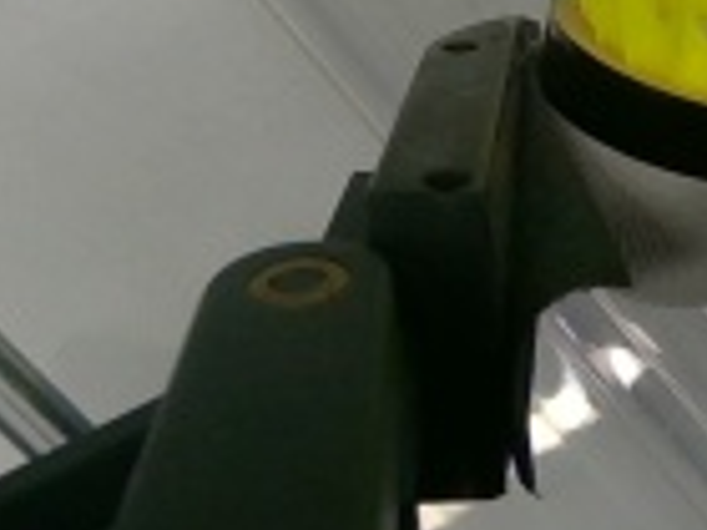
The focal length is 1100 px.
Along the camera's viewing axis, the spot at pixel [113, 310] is 16 centimeters out.
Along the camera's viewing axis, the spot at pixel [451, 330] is 8 centimeters out.
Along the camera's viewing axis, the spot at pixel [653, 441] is 15 centimeters out.
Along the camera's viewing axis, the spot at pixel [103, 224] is 16 centimeters out.
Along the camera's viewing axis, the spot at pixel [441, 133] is 9 centimeters out.
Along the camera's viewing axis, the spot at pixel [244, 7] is 14 centimeters out.
